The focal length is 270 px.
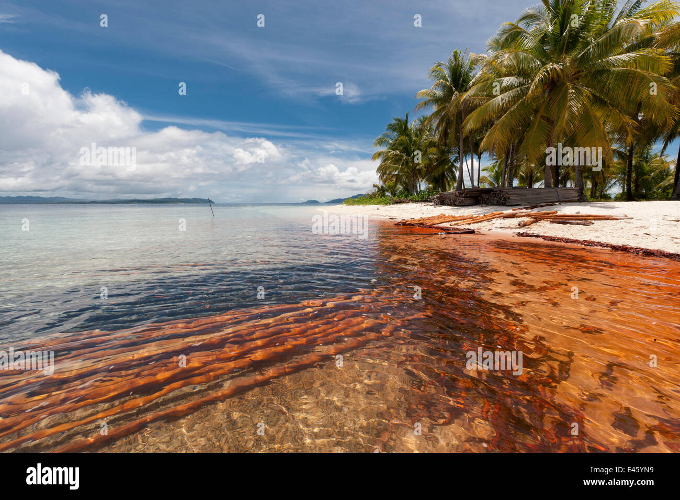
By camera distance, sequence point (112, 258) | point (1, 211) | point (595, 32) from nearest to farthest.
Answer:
point (112, 258), point (595, 32), point (1, 211)

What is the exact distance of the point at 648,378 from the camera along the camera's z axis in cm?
280

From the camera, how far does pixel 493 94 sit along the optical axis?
74.7ft

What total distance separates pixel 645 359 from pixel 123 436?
534 cm

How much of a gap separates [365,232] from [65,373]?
1565 centimetres

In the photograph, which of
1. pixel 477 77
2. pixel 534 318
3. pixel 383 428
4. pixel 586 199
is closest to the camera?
pixel 383 428

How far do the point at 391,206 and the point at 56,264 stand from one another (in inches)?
1405

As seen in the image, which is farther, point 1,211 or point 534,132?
point 1,211

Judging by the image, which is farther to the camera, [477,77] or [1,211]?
[1,211]

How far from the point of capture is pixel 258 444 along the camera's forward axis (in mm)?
2080

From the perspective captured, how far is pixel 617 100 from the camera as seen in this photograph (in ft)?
54.9

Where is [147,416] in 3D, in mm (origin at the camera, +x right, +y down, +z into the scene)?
(-1693, 1465, 2404)

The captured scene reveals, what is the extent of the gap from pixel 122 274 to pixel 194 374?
6468 millimetres

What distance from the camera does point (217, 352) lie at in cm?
348

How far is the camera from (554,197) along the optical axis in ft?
65.1

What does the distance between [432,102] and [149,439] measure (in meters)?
38.5

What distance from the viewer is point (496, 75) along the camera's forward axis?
2336 centimetres

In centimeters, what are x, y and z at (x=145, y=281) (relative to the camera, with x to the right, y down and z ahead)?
(-488, 79, 686)

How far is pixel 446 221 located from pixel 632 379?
16.7 m

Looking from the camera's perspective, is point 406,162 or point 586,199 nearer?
point 586,199

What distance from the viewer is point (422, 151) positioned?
4225 centimetres

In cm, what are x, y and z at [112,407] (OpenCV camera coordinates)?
(-212, 147, 254)

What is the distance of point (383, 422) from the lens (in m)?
2.29
